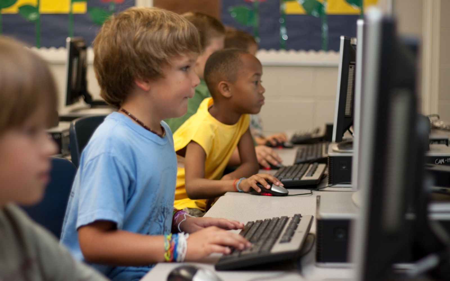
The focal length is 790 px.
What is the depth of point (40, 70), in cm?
125.2
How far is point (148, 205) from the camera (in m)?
1.658
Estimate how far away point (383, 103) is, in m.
1.165
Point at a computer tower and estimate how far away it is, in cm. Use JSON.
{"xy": [334, 228], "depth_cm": 146.4}
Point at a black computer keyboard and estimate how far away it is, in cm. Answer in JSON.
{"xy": [269, 242], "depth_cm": 151.4}
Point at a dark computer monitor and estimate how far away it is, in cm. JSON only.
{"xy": [344, 88], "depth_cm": 205.1}
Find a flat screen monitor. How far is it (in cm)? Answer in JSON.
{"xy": [358, 100], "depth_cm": 167.0}
